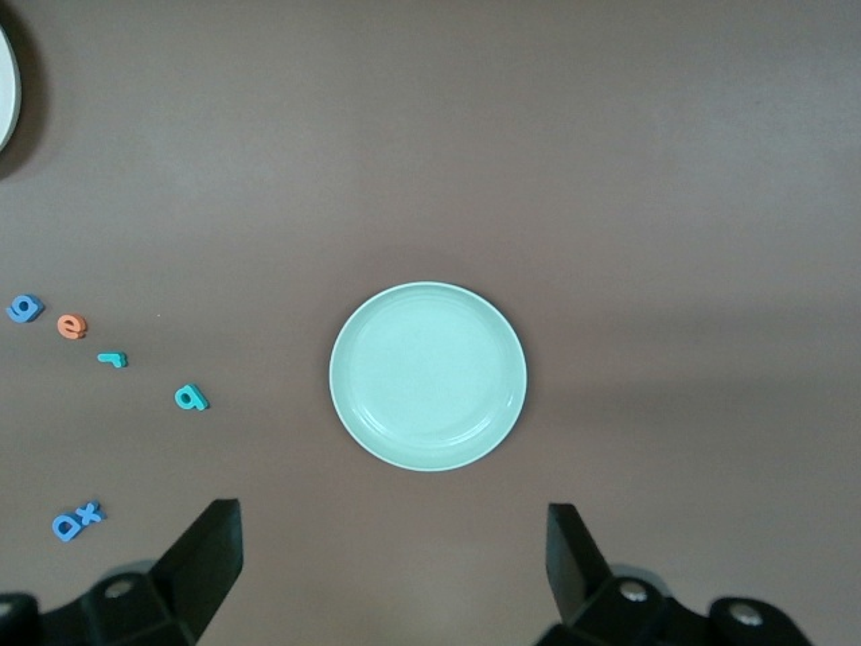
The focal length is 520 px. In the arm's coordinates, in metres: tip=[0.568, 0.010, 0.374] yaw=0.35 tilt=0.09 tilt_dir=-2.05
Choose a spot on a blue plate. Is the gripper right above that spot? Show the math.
Blue plate: pixel (428, 364)
Going straight down, the gripper lands at: (443, 319)
Error right in the image ≈ -0.016 m
Error up in the image ≈ -0.047 m
Image right, in the arm's axes = (cos(yaw), sin(yaw)) = (cos(0.35), sin(0.35)) = (0.939, 0.343)
Image up, in the arm's axes = (-sin(yaw), cos(yaw)) = (-0.343, 0.939)
Move = error right × image right + error up × image up = -0.016 × (0.939, 0.343) + (-0.047) × (-0.343, 0.939) = (0.001, -0.050) m
Target = tip + move = (0.568, 0.010) + (0.001, -0.050) = (0.569, -0.040) m
Length of the move = √(0.001² + (-0.050)²) = 0.050 m
Lined up (within 0.02 m)? 0.050 ≥ 0.02, so no
